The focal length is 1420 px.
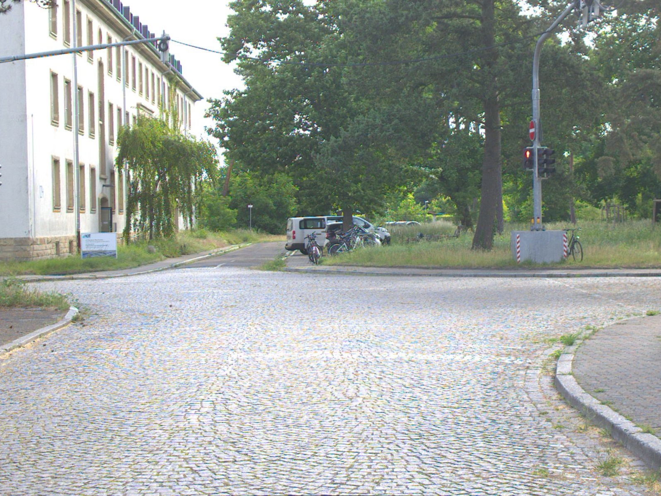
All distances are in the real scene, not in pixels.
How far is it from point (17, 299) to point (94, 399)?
1195 cm

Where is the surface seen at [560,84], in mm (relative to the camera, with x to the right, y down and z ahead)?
(7034, -4962, 43362)

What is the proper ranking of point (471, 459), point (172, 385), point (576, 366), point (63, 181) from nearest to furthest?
point (471, 459) → point (172, 385) → point (576, 366) → point (63, 181)

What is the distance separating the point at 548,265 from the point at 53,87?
23.3 m

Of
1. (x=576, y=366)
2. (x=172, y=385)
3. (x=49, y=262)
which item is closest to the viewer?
(x=172, y=385)

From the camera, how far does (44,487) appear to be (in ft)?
27.4

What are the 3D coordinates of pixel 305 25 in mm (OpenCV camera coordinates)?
(-1038, -9366, 60043)

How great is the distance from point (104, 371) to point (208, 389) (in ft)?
8.01

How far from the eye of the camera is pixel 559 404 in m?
12.1

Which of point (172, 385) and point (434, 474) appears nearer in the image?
point (434, 474)

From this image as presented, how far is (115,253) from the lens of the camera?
171 feet

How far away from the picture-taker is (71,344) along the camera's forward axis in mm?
18631

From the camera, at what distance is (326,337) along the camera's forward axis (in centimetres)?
1818

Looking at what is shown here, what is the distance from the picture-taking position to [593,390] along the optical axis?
40.6 ft

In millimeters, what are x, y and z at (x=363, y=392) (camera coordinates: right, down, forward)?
(294, 1289, 12708)

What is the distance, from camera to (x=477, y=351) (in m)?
16.6

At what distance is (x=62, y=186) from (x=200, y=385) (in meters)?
43.8

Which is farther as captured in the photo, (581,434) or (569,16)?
(569,16)

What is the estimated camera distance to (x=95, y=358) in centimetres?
1652

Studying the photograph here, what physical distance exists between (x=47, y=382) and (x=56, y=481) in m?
5.69

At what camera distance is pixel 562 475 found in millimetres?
8747

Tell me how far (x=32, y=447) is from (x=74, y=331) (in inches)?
443

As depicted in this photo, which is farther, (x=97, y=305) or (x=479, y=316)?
(x=97, y=305)
